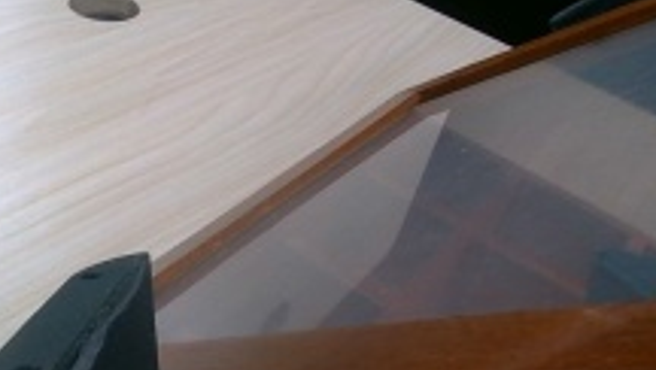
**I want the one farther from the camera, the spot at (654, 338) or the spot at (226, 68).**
the spot at (226, 68)

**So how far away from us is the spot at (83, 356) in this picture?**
3.1 inches

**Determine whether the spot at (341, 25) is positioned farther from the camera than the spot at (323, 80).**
yes

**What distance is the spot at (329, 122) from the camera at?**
16.9 inches

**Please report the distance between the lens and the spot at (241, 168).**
14.6 inches

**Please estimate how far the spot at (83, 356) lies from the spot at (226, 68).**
15.4 inches

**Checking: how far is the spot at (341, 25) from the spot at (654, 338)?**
19.8 inches

